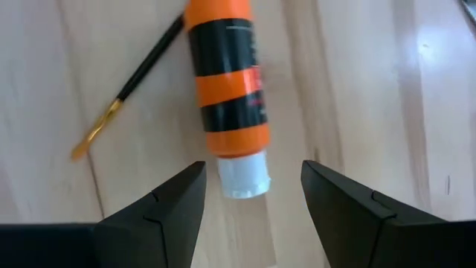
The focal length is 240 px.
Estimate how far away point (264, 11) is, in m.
0.15
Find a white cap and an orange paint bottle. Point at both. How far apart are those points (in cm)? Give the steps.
White cap: pixel (242, 170), depth ≈ 12.5 cm
Orange paint bottle: pixel (219, 24), depth ≈ 11.0 cm
Gap in the image plane ≈ 6.9 cm
Depth gap = 12.5 − 11.0 = 1.5 cm
Straight-line distance = √(gap in the image plane² + depth gap²) = √(6.9² + 1.5²) = 7.1 cm
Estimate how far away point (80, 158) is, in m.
0.13
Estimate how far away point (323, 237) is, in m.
0.09
